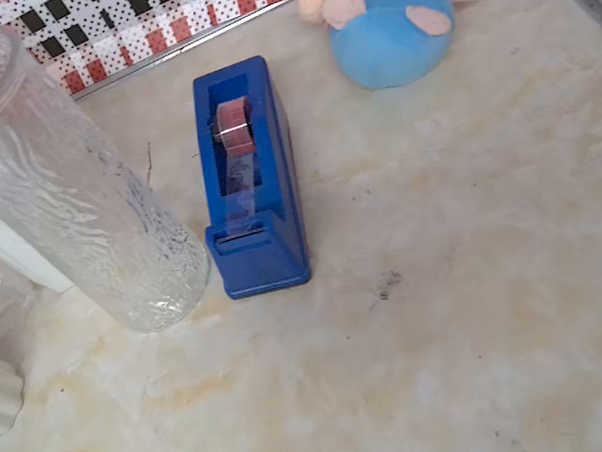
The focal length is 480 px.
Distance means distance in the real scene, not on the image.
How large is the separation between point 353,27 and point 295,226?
0.456 feet

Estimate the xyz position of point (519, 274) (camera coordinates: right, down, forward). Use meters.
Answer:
(0.128, 0.028, 0.316)

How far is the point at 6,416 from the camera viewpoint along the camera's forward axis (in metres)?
0.325

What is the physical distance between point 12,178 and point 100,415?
0.186 metres

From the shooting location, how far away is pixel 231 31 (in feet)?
1.665

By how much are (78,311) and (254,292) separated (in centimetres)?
15.6

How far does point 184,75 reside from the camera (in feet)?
1.605

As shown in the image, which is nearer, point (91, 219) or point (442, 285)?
point (91, 219)

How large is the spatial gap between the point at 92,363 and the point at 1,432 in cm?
8.3

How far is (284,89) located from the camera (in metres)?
0.442

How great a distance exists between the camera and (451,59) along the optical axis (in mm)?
416

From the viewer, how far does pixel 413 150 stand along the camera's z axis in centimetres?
37.8

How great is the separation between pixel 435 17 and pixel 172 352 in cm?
28.4

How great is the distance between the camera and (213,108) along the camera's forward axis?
0.358 metres

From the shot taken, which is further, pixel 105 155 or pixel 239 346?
pixel 239 346

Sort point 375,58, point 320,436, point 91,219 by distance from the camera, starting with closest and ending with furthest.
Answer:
1. point 91,219
2. point 320,436
3. point 375,58

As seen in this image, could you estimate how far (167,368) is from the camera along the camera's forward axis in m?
0.327

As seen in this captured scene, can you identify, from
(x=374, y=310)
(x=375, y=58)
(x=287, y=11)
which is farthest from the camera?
(x=287, y=11)

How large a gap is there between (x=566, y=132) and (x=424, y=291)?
0.473 feet

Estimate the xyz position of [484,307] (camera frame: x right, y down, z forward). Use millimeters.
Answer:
(107, 47, 310)

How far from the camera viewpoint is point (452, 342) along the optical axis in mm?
302

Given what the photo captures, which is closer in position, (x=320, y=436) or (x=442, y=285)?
(x=320, y=436)

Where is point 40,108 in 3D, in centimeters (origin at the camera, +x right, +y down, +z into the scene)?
(-12.1, -5.1, 20.7)
